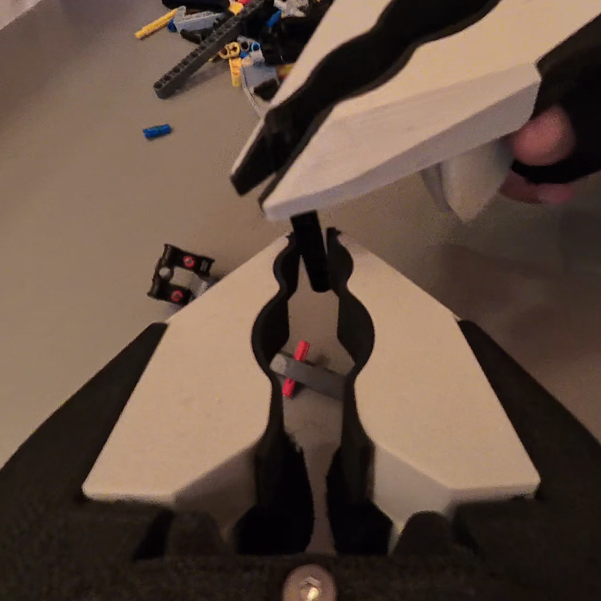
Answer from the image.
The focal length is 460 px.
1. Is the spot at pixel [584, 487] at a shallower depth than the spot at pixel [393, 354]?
Yes
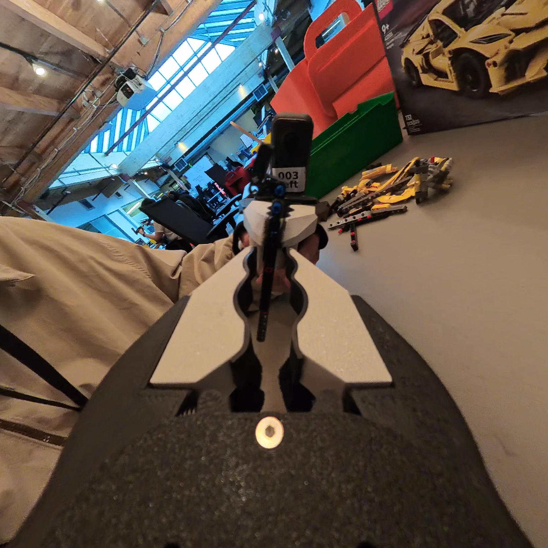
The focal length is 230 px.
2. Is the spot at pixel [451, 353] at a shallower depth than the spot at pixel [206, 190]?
Yes
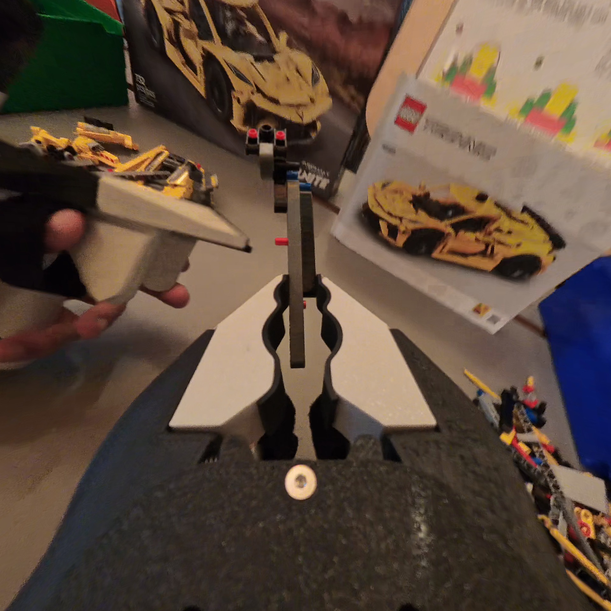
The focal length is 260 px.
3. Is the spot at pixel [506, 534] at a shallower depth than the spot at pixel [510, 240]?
Yes
